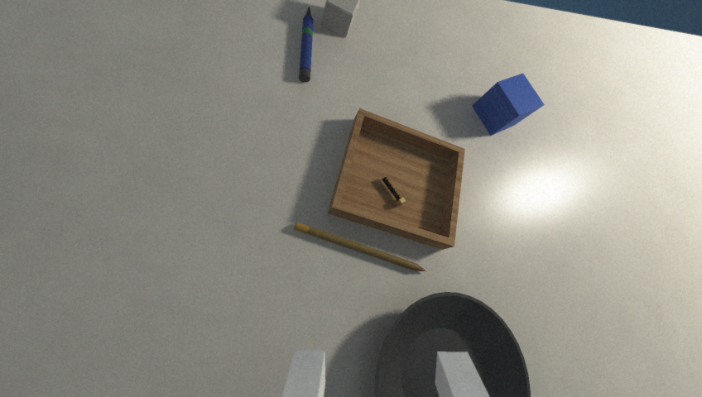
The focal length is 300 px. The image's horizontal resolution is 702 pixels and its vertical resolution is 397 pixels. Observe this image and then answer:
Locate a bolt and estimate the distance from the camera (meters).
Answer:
(393,191), 0.294 meters

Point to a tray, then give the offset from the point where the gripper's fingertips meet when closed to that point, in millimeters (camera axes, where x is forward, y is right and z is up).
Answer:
(408, 172), offset (187, 49, 99)

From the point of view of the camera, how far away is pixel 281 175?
278 mm

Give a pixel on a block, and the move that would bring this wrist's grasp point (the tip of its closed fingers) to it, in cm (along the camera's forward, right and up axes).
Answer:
(507, 103), offset (20.4, 16.2, 17.8)

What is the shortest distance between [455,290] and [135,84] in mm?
356

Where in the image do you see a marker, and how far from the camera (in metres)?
(306,47), 0.317 metres

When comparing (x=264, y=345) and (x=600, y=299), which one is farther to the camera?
(x=600, y=299)

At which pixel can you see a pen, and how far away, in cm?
(358, 247), 26.9 cm

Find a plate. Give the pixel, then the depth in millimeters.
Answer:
[449, 332], 271 millimeters

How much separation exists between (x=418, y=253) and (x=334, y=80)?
8.15 inches

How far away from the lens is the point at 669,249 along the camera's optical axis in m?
0.39

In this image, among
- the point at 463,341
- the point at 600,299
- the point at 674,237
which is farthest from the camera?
the point at 674,237

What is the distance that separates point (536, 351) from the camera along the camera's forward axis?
293mm

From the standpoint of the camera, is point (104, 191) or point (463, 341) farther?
point (463, 341)

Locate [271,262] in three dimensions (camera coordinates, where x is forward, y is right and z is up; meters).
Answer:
(0.253, -0.068, -0.055)

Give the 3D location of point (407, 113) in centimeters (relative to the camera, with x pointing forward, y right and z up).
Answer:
(34.1, 6.5, 9.8)

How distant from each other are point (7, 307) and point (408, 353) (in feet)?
0.96

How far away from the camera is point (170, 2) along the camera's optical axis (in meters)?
0.30

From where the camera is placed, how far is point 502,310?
0.30m

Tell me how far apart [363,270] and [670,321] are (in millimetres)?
385

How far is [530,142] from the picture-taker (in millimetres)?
380

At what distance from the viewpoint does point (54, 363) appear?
0.20m

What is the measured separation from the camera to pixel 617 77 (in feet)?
1.57
